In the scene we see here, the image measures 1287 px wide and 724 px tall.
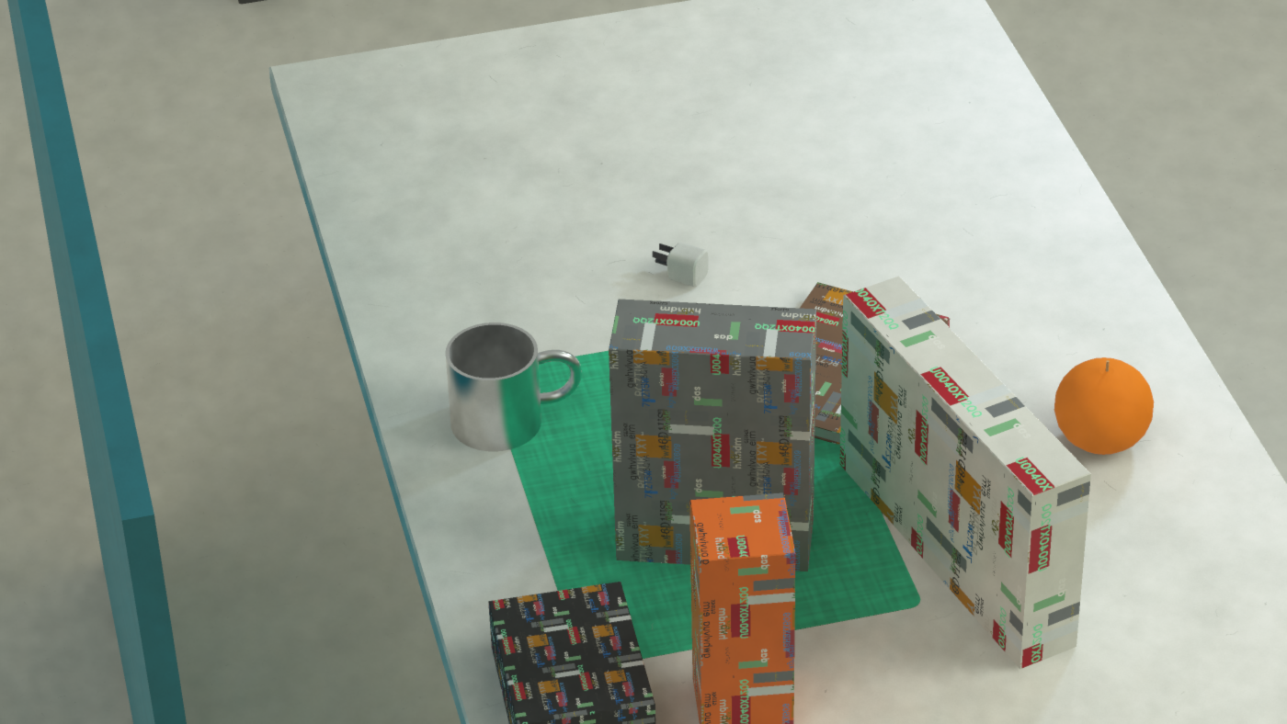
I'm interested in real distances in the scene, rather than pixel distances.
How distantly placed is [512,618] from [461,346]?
32.6 centimetres

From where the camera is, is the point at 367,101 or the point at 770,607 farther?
the point at 367,101

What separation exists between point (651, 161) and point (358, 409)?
79.9 centimetres

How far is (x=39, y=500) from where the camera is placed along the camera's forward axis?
144.71 inches

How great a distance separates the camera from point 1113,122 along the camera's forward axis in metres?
4.197

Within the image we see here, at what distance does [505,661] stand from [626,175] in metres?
0.707

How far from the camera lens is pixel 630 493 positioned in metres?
2.625

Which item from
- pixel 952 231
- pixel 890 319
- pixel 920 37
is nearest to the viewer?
pixel 890 319

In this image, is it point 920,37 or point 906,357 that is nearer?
point 906,357

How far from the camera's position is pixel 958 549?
2599mm

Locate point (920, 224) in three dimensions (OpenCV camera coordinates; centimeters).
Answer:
(25.3, -12.6, 301.7)

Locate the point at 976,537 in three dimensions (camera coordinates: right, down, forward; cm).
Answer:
(25.8, 13.6, 256.1)

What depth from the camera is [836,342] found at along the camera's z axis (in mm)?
2864

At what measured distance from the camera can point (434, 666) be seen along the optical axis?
3.457 metres

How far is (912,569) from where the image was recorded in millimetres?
2658

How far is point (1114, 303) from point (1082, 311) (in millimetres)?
32

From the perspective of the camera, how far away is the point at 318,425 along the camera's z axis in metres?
3.765
